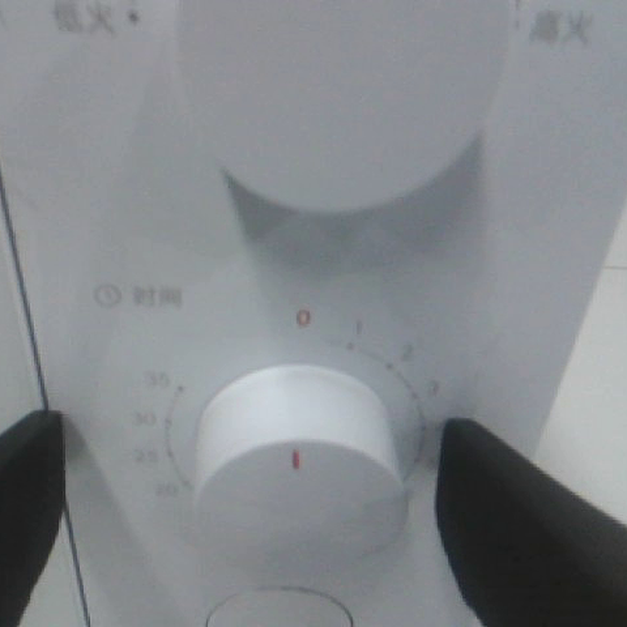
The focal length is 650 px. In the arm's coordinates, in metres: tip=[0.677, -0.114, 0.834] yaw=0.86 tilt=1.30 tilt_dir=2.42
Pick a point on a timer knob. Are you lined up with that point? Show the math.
Timer knob: at (297, 463)
Where the gripper would land, going straight down: (258, 460)
Gap right in the image ≈ 0.005 m
Gap up in the image ≈ -0.012 m
Image right, in the arm's axes = (cos(yaw), sin(yaw)) = (cos(0.86), sin(0.86)) = (0.652, 0.758)
Image up, in the arm's axes = (-sin(yaw), cos(yaw)) = (-0.758, 0.652)
Move = gap right × image right + gap up × image up = 0.005 × (0.652, 0.758) + (-0.012) × (-0.758, 0.652) = (0.012, -0.004) m
New position = tip + move = (0.677, -0.114) + (0.012, -0.004) = (0.689, -0.118) m
Length of the move = √(0.012² + (-0.004)²) = 0.013 m
Lined up (within 0.02 m)? 0.013 < 0.02, so yes
